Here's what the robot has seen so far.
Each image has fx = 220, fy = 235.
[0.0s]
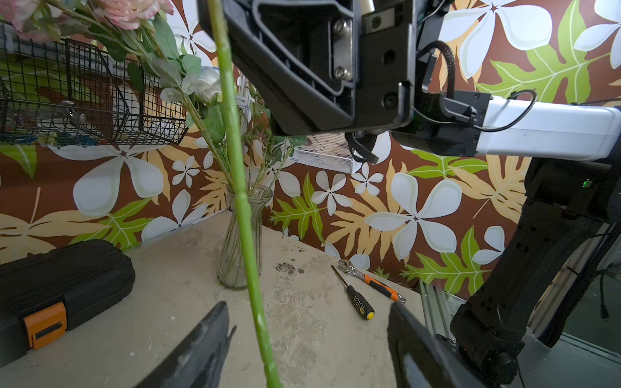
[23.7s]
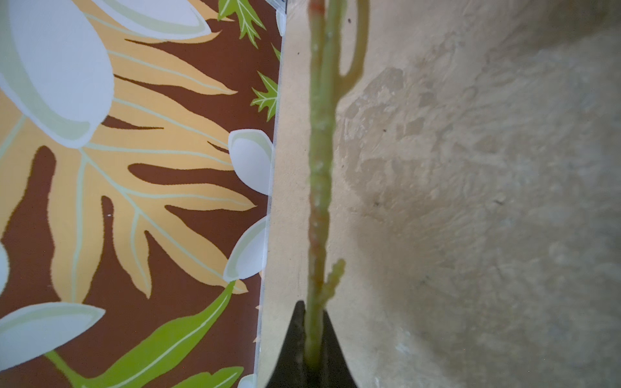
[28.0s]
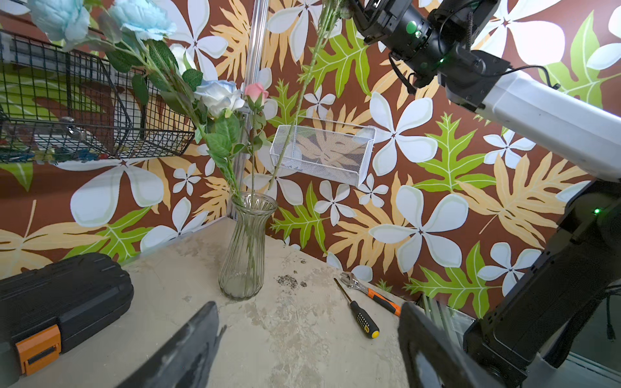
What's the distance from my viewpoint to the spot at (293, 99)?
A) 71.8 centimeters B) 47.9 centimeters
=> A)
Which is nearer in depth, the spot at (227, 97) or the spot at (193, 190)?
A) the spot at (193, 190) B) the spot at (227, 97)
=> B)
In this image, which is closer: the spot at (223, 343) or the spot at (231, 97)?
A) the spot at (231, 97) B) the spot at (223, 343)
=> A)
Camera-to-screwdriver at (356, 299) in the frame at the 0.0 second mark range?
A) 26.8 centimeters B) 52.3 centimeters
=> B)
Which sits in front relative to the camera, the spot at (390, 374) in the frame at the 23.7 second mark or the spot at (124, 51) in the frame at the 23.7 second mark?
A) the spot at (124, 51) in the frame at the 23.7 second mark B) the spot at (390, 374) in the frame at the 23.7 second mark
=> B)
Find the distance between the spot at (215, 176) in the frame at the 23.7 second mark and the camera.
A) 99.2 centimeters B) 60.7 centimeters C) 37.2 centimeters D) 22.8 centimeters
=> D)
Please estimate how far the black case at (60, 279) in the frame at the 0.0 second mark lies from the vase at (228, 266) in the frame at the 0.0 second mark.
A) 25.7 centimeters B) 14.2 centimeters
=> A)
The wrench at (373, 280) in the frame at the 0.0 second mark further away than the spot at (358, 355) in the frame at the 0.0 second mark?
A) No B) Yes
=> B)
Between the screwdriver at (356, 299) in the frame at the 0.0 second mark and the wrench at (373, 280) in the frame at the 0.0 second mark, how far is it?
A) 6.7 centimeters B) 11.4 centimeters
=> B)
